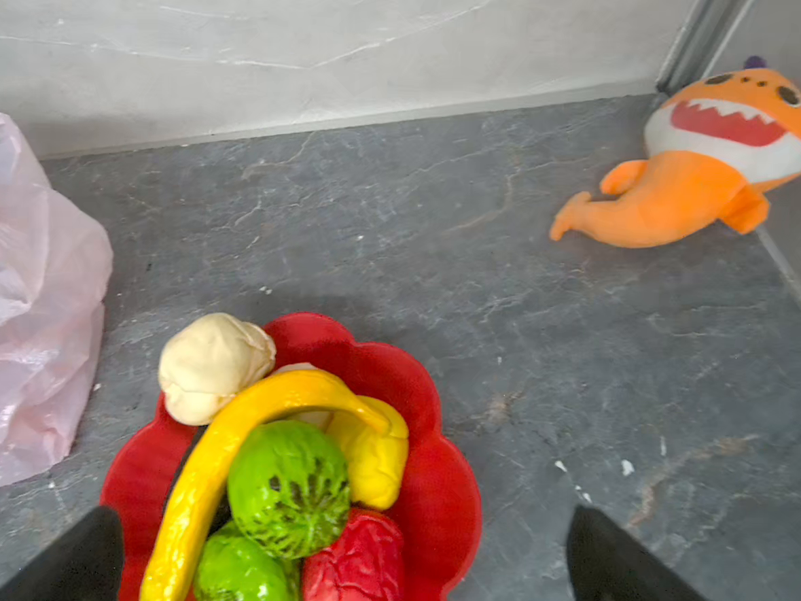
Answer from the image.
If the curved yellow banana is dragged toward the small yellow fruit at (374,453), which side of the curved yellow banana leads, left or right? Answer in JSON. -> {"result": "right"}
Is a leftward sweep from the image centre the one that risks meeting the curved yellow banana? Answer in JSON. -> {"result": "yes"}
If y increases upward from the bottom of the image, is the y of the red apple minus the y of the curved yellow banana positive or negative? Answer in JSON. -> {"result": "negative"}
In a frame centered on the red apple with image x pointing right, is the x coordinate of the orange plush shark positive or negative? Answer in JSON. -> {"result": "positive"}
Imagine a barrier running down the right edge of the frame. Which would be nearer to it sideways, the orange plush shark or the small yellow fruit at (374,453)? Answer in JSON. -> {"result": "the orange plush shark"}
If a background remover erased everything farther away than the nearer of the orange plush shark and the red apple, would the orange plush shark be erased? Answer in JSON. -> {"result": "yes"}
